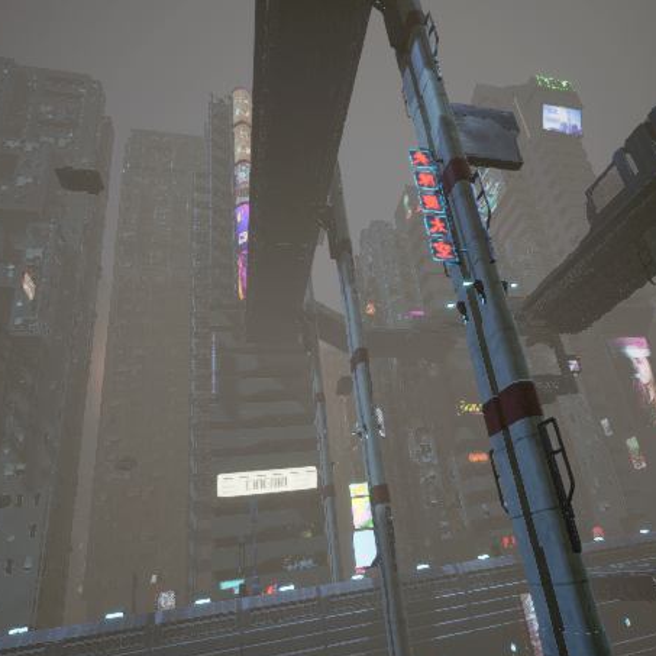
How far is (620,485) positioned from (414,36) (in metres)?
60.1

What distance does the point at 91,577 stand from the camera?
64.9m

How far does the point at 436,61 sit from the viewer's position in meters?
19.7

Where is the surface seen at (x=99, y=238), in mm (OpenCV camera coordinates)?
(-32320, -12423, 71858)

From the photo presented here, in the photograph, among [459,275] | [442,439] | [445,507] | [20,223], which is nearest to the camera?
[459,275]

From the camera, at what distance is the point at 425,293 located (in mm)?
64431

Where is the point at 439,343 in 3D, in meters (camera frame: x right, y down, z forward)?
(13.57, 2.07, 54.40)

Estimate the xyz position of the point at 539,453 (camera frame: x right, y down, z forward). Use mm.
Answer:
(5890, 3508, 12044)

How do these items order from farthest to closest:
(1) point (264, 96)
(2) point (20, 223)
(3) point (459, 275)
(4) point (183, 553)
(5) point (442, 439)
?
(4) point (183, 553)
(2) point (20, 223)
(5) point (442, 439)
(1) point (264, 96)
(3) point (459, 275)

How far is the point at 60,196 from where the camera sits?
6571 cm

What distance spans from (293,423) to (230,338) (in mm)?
12594

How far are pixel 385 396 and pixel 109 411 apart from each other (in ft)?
153

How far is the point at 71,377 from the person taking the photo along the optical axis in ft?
187

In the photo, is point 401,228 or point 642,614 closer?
point 642,614

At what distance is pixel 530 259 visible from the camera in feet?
241

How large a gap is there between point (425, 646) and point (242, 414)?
29.3m

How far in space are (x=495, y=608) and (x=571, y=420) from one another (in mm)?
33500

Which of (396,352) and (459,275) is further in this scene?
(396,352)

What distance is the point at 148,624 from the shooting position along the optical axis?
106ft

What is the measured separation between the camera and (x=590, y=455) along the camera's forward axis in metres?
57.8

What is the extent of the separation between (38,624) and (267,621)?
26.1 meters

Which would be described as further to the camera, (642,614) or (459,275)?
(642,614)

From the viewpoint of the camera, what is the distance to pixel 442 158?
1815 cm
